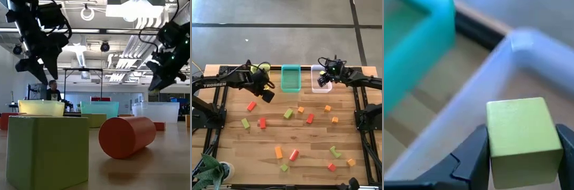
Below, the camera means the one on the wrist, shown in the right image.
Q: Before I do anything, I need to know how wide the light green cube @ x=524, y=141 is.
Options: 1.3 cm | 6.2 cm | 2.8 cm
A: 2.8 cm
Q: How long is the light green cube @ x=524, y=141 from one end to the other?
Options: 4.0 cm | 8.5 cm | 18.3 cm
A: 4.0 cm
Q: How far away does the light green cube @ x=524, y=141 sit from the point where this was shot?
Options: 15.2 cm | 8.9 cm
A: 8.9 cm
